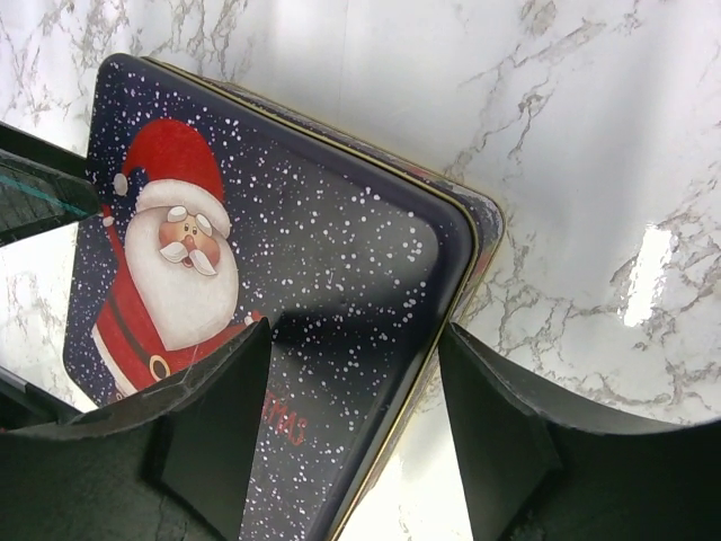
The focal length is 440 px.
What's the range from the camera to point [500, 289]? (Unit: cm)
18.3
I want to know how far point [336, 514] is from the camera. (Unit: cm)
15.0
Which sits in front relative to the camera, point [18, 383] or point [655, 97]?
point [655, 97]
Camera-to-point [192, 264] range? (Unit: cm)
16.8
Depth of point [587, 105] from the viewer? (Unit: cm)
15.7
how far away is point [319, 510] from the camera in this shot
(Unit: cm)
15.1
